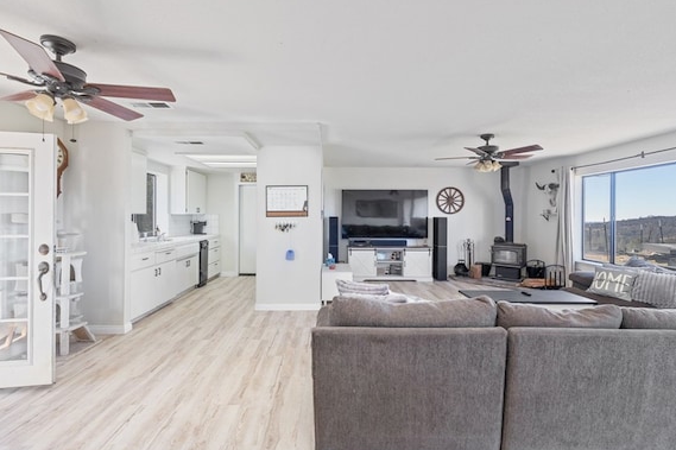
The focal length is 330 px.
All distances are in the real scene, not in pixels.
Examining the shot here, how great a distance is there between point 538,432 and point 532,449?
0.10 meters

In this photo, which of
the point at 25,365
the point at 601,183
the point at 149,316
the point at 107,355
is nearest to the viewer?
the point at 25,365

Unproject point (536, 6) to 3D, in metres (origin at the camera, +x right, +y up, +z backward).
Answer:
(1.02, 1.12, -1.70)

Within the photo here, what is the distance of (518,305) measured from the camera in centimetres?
189

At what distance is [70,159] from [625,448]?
16.9ft

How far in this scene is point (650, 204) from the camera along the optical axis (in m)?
4.74

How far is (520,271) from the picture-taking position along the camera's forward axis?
6.60 meters

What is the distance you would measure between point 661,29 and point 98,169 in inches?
192

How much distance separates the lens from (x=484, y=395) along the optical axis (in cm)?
173

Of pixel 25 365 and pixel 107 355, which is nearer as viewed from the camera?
pixel 25 365

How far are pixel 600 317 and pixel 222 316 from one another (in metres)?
3.90

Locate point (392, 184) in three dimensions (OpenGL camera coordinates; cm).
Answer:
(120, 90, -732)

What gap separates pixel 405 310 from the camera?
1828mm

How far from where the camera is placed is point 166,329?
3811mm

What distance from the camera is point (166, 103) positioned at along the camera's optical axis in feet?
10.1

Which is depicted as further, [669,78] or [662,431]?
[669,78]

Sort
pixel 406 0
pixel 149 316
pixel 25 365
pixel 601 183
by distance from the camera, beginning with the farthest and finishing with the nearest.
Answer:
pixel 601 183
pixel 149 316
pixel 25 365
pixel 406 0

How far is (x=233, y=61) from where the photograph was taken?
229 cm

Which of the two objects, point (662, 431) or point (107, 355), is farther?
point (107, 355)

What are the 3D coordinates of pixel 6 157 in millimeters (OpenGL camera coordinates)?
(-2552, 523, -2504)

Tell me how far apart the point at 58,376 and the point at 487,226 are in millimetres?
7384

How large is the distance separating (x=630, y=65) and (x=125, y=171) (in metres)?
4.69

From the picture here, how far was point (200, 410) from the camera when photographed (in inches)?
88.0
